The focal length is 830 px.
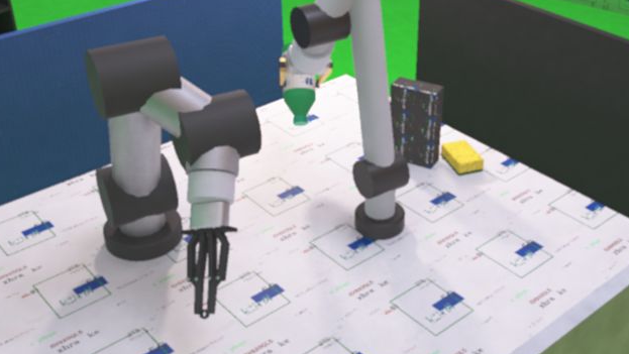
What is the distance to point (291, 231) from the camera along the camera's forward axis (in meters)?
1.522

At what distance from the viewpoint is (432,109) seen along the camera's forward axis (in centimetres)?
161.2

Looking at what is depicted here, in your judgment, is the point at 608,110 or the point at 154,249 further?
the point at 608,110

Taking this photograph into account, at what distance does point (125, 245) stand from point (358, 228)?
0.407 metres

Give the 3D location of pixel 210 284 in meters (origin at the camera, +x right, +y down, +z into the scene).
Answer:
(-0.150, 0.156, 1.217)

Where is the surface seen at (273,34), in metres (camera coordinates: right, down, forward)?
(-0.111, -0.381, 2.218)

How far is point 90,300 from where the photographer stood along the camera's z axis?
1380 mm

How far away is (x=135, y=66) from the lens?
3.909 feet

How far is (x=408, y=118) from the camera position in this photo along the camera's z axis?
1.652m

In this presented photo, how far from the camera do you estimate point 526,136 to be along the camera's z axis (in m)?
2.012

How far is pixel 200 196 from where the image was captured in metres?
1.223

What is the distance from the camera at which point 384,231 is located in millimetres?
1478

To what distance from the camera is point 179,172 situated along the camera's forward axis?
1.696 m

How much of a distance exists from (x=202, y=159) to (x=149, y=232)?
28.9 centimetres

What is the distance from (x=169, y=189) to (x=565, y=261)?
0.696 m

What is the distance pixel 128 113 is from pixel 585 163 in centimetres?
112.5

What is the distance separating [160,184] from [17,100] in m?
0.597

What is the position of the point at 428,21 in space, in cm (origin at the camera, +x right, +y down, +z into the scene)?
(29.7, -40.5, 213.7)

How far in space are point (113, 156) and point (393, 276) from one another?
0.501 metres
